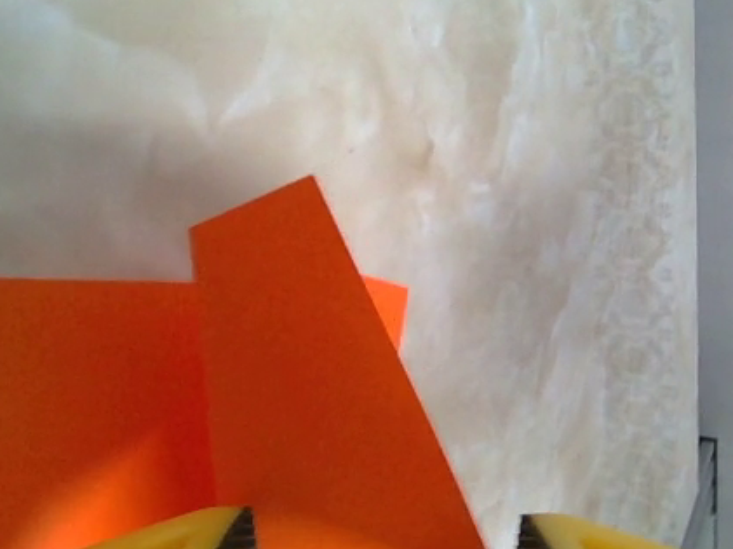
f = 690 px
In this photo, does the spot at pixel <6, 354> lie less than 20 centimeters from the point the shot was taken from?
Yes
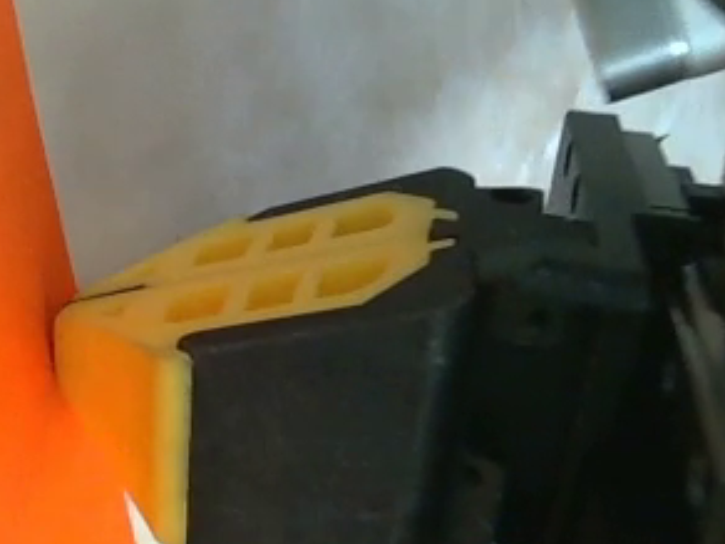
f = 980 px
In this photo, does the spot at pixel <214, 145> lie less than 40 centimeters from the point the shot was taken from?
Yes
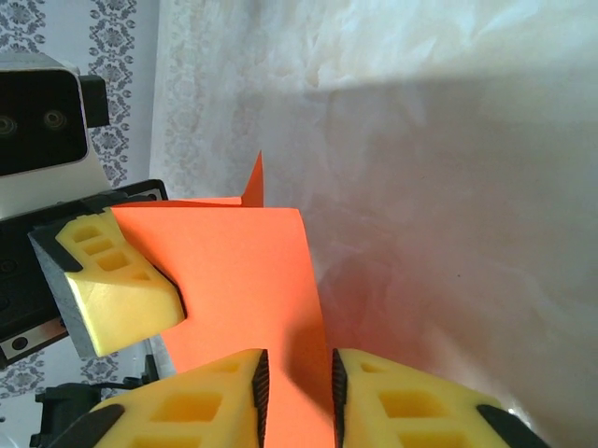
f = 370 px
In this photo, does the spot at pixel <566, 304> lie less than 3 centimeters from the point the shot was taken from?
No
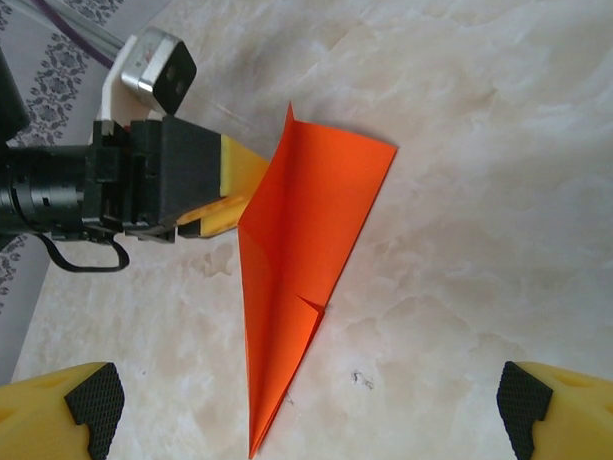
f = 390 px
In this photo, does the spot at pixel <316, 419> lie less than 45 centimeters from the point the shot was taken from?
Yes
